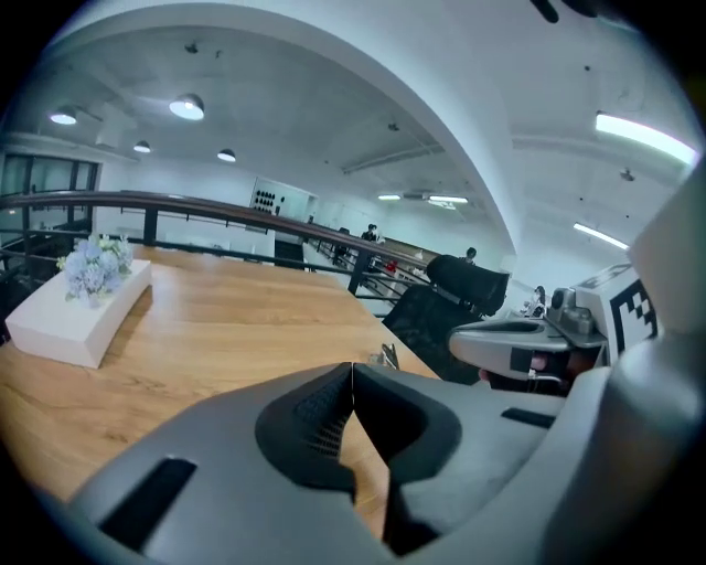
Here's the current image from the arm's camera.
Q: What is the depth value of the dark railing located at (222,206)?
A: 64.1 cm
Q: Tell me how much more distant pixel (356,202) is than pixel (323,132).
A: 276.2 cm
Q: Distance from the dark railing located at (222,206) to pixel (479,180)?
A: 236.6 cm
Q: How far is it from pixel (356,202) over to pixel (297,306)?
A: 668.0 cm
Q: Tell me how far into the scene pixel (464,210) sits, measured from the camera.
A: 431.4 cm
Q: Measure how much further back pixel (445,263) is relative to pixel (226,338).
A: 36.9 cm
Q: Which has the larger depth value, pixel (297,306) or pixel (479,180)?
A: pixel (479,180)
